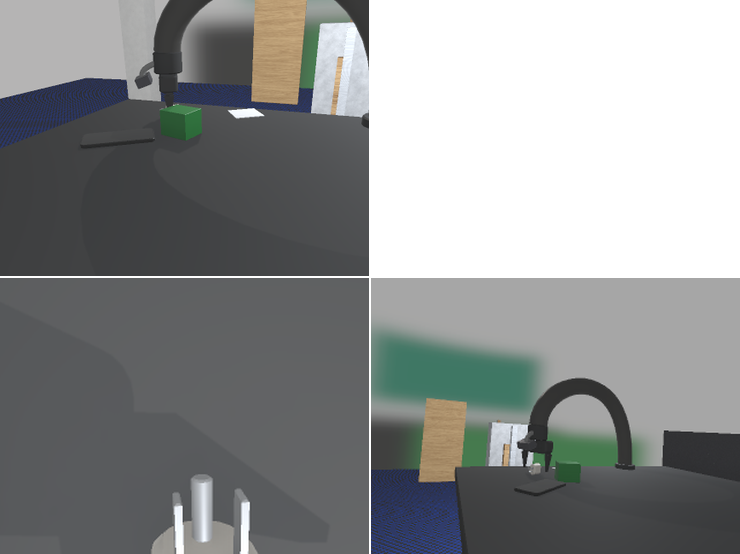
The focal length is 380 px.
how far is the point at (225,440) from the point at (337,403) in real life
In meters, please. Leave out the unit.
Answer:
0.029
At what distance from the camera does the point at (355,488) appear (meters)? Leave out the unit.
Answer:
0.102
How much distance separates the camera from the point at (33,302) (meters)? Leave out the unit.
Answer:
0.086
